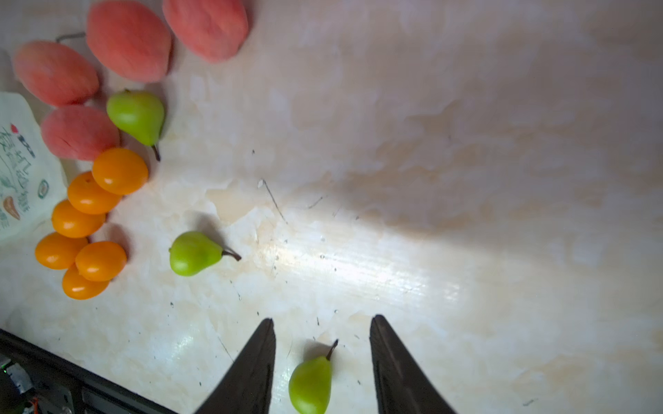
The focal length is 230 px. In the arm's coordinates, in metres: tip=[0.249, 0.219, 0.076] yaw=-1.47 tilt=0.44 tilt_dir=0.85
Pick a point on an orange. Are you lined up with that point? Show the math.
Orange: pixel (118, 167)
Spot straight below the gripper: (349, 261)
Error right in the picture ≈ -0.164 m
Error up in the picture ≈ 0.058 m
Picture right, in the arm's axes = (cos(yaw), sin(yaw)) = (cos(-1.47), sin(-1.47)) = (0.101, -0.995)
Picture up, in the arm's axes = (-sin(yaw), cos(yaw)) = (0.995, 0.101)
Move = error right × picture right + error up × picture up = -0.164 × (0.101, -0.995) + 0.058 × (0.995, 0.101) = (0.041, 0.169) m
Target = tip + move = (0.249, 0.219) + (0.041, 0.169) = (0.290, 0.388) m
Length of the move = √(0.041² + 0.169²) = 0.174 m
Lined up (within 0.02 m)? 0.174 ≥ 0.02, so no
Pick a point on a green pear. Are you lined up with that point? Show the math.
Green pear: pixel (309, 387)
Spot straight below the gripper: (349, 261)
Error right in the picture ≈ -0.022 m
Error up in the picture ≈ -0.078 m
Picture right, in the arm's axes = (cos(yaw), sin(yaw)) = (cos(-1.47), sin(-1.47)) = (0.101, -0.995)
Picture up, in the arm's axes = (-sin(yaw), cos(yaw)) = (0.995, 0.101)
Move = error right × picture right + error up × picture up = -0.022 × (0.101, -0.995) + (-0.078) × (0.995, 0.101) = (-0.080, 0.014) m
Target = tip + move = (0.249, 0.219) + (-0.080, 0.014) = (0.169, 0.233) m
Length of the move = √((-0.080)² + 0.014²) = 0.081 m
Lined up (within 0.02 m)? 0.081 ≥ 0.02, so no
